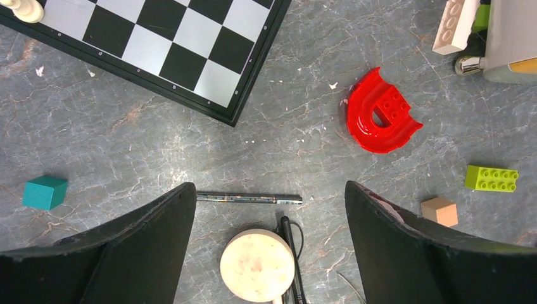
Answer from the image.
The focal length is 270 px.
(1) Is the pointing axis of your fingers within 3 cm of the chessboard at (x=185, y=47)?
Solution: No
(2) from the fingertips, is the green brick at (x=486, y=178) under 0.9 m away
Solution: Yes
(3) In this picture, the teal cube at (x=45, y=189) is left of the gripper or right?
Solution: left
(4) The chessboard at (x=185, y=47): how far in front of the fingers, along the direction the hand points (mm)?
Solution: 165
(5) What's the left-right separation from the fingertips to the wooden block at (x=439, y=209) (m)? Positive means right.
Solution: +0.216
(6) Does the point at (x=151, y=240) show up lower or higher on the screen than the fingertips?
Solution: Lower
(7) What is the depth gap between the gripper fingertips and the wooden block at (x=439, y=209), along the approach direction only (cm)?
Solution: 8.4
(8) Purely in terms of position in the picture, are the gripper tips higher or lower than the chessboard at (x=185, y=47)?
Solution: Lower
